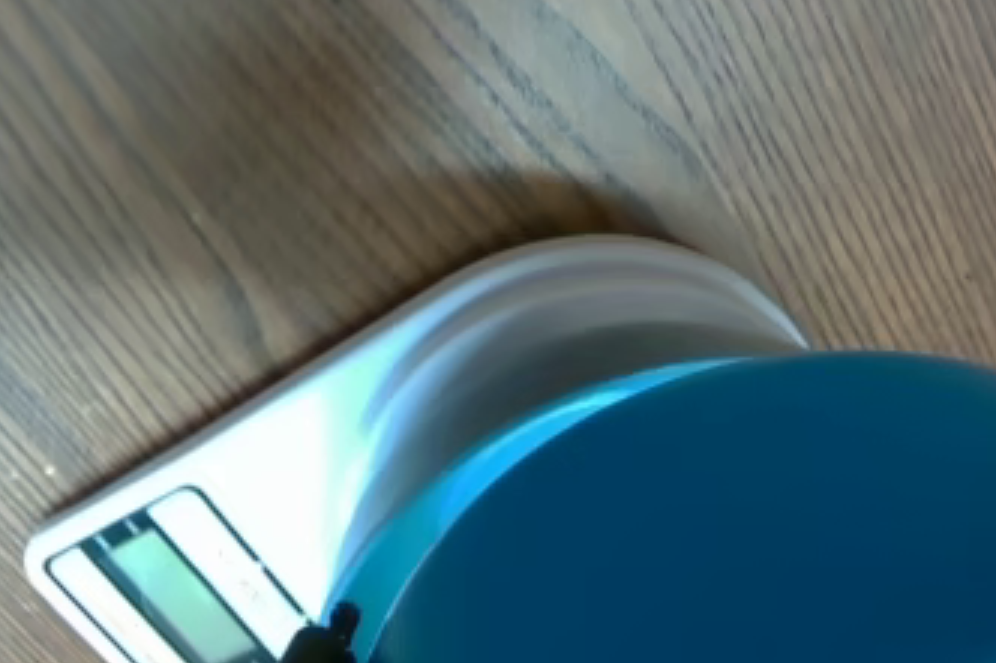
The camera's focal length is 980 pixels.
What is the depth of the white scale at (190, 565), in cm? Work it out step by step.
True size ≈ 20.5 cm
Edges: (109, 660), (685, 249)
Apparent size = √((685 − 109)² + (660 − 249)²) = 708 px
Depth = focal length × true size / apparent size = 980 × 20.5 / 708 = 28.4 cm
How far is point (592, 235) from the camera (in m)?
0.275
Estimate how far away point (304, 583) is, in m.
0.280
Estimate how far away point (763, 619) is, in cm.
6.2
